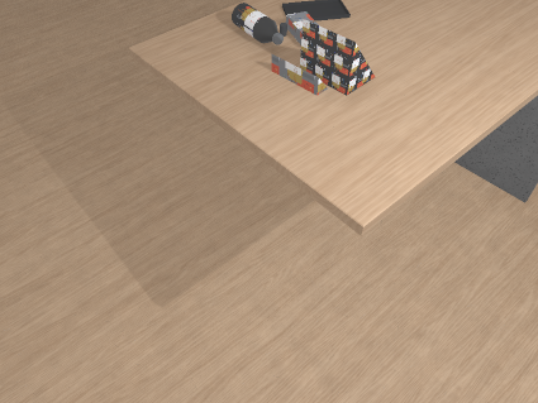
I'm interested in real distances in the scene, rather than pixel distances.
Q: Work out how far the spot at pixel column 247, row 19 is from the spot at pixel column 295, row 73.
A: approximately 26.3 centimetres
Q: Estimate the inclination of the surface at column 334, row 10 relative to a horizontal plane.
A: approximately 2 deg
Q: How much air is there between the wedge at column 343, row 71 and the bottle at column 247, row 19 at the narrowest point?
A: approximately 10.3 centimetres
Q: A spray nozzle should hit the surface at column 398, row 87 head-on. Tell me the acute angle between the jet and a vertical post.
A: approximately 0 deg
